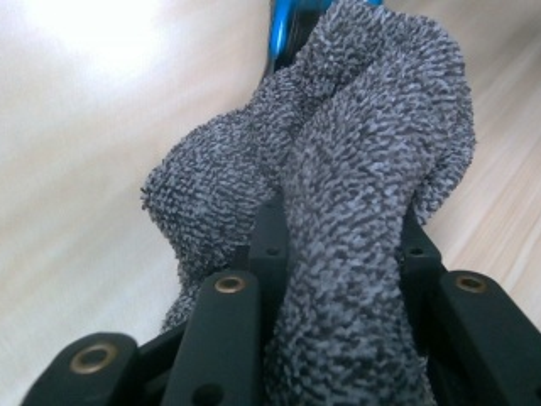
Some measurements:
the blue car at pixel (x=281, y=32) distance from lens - 19.1 centimetres.
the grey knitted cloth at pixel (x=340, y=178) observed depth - 7.4 centimetres.
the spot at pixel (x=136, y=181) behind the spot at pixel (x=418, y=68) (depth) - 9.2 centimetres.
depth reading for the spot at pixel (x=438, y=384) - 6.5 centimetres.
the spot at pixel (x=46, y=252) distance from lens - 15.9 centimetres.
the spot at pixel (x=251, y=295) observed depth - 6.6 centimetres.
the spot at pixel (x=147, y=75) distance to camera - 20.7 centimetres.
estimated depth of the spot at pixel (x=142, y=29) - 22.4 centimetres.
